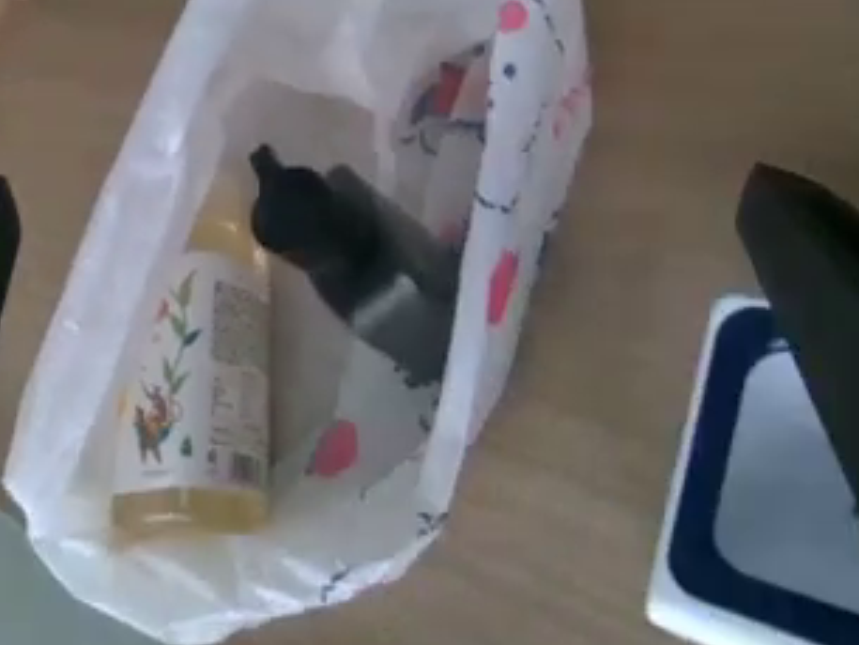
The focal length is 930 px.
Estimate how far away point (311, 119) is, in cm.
43.0
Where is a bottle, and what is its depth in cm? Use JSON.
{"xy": [381, 268], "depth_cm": 33.0}
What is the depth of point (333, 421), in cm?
41.1
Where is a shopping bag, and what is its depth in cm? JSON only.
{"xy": [375, 46], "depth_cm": 42.6}
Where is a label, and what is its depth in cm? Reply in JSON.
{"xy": [195, 395], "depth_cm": 40.6}
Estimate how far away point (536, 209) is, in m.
0.352
